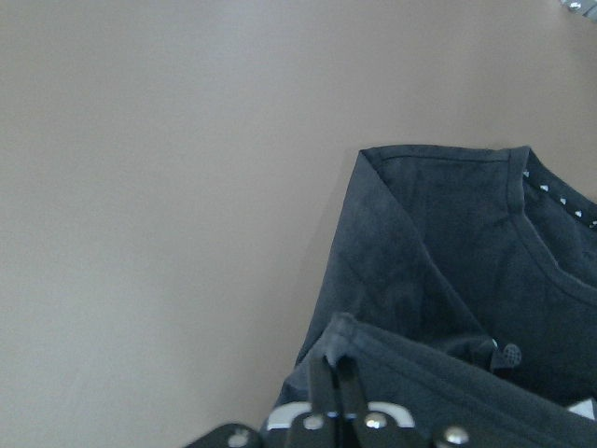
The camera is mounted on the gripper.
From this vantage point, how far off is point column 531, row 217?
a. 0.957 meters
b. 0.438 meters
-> b
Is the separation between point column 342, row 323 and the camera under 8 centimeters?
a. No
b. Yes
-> a
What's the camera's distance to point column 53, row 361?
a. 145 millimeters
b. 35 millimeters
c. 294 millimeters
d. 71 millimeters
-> c
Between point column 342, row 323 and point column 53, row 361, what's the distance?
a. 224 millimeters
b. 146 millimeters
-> a
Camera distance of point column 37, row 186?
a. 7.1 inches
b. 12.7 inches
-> b
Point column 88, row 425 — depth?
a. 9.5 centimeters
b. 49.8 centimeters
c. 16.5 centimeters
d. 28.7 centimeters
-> d
